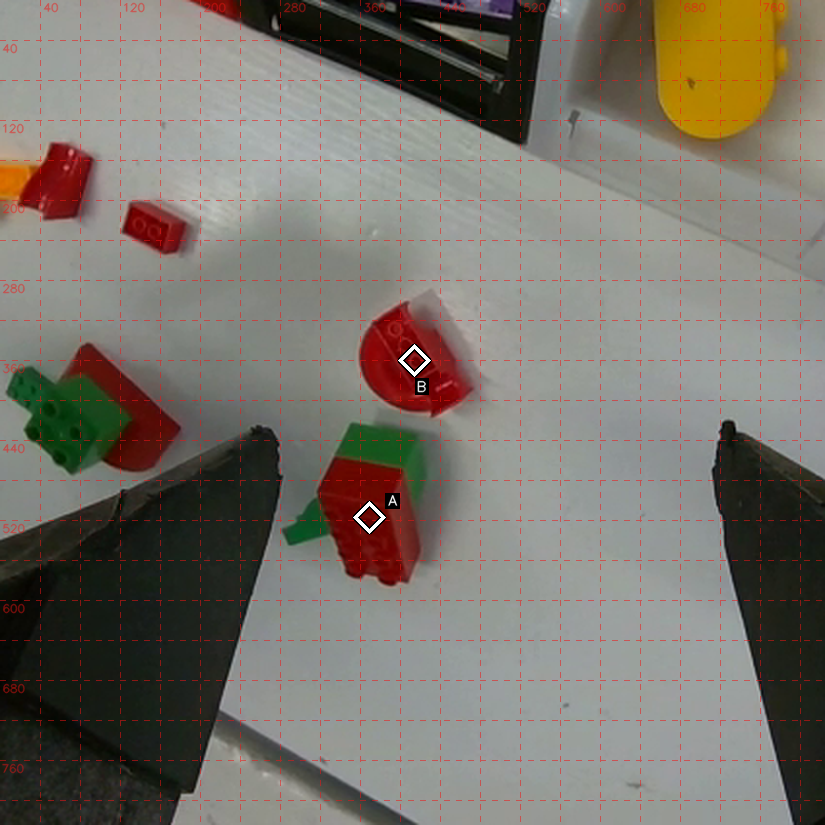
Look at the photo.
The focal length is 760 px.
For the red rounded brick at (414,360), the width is 39mm.
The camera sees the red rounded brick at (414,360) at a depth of 321mm.
